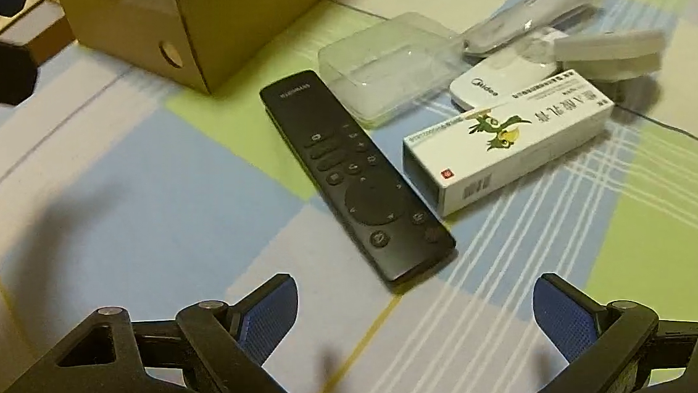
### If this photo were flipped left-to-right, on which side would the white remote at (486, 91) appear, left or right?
Left.

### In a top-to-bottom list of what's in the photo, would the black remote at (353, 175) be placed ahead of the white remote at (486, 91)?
No.

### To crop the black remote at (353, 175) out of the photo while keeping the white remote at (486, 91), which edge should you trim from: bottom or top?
Bottom.

